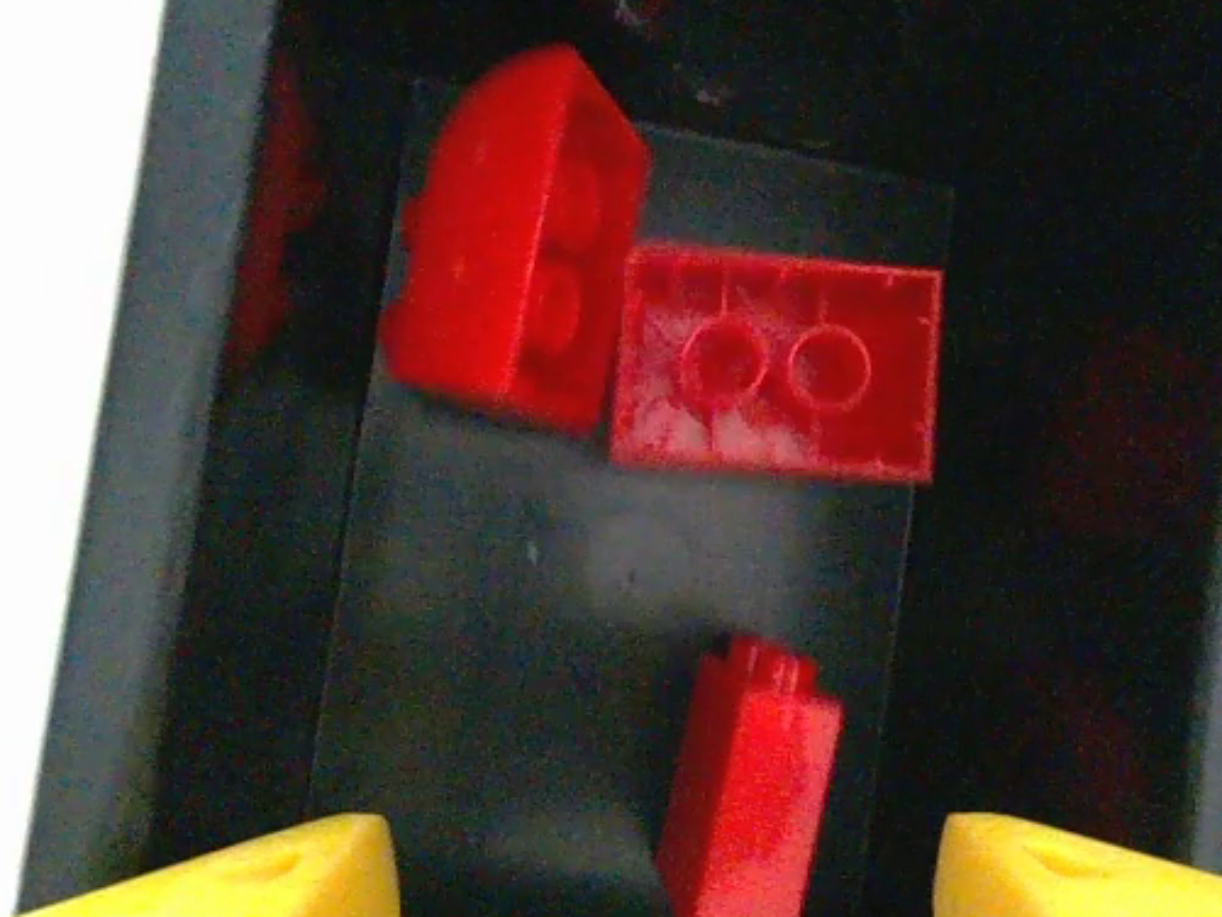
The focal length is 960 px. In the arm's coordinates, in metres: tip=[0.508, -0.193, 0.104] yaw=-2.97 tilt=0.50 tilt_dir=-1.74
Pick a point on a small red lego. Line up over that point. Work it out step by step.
Small red lego: at (747, 798)
Where the gripper would land: (586, 714)
Error right in the image ≈ 0.020 m
Error up in the image ≈ -0.008 m
Image right, in the arm's axes = (cos(yaw), sin(yaw)) = (cos(-2.97), sin(-2.97)) = (-0.985, -0.171)
Image up, in the arm's axes = (-sin(yaw), cos(yaw)) = (0.171, -0.985)
Move = error right * image right + error up * image up = 0.020 * (-0.985, -0.171) + (-0.008) * (0.171, -0.985) = (-0.021, 0.004) m
New position = tip + move = (0.508, -0.193) + (-0.021, 0.004) = (0.487, -0.189) m
Length of the move = sqrt((-0.021)^2 + 0.004^2) = 0.021 m
Lined up to begin with (within 0.02 m)? 0.021 >= 0.02, so no
